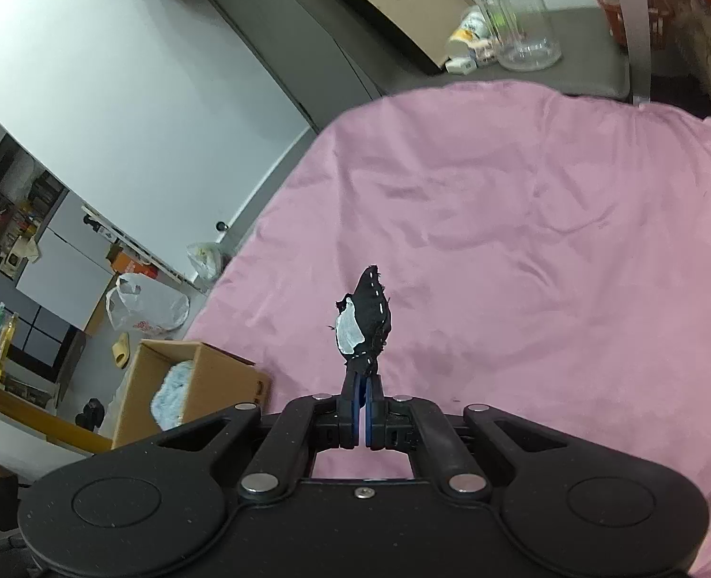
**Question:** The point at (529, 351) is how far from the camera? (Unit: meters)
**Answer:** 0.235 meters

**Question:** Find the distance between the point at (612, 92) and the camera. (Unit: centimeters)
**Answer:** 33.5 centimeters

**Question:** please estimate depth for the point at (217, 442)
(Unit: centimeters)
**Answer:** 6.9 centimeters

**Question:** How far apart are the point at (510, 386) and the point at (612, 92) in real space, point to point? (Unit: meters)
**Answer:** 0.432 meters

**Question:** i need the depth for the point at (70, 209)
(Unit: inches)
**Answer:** 69.1 inches

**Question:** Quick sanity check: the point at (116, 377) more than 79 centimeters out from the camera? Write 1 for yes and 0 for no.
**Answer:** 1

